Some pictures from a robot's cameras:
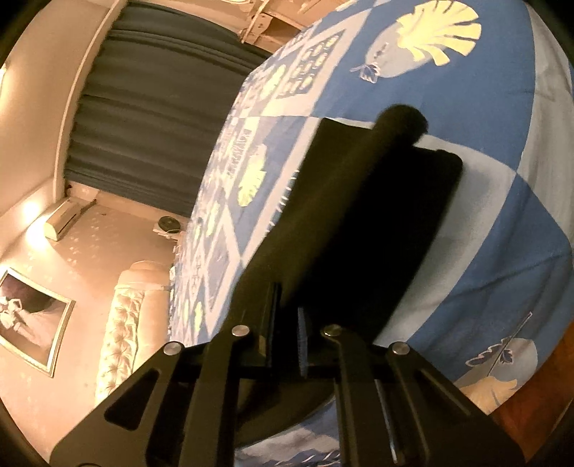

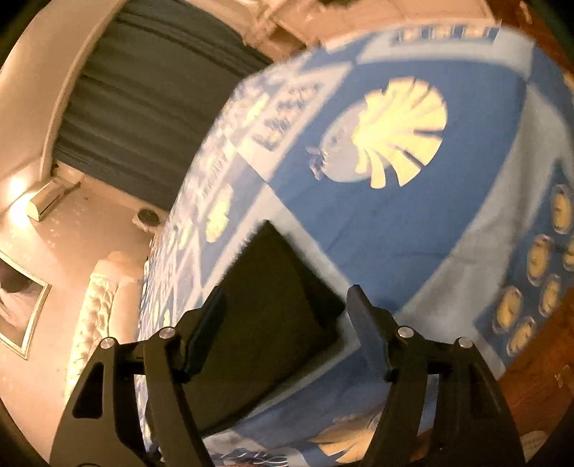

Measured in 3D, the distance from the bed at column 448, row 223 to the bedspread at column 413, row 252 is 0.027 m.
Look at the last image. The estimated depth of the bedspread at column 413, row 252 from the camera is 0.112 m.
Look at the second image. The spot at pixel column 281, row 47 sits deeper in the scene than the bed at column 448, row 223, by 1.700 m.
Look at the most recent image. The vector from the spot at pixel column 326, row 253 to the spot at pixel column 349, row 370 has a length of 0.090 m.
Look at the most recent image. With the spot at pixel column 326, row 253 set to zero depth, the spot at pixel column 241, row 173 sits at 0.222 m.
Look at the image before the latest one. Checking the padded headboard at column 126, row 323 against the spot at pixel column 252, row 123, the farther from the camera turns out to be the padded headboard at column 126, row 323.
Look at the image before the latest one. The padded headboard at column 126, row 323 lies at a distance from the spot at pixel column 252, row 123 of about 1.776 m.
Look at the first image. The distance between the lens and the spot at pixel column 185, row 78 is 2.127 m.
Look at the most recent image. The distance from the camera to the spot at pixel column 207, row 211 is 0.492 m.
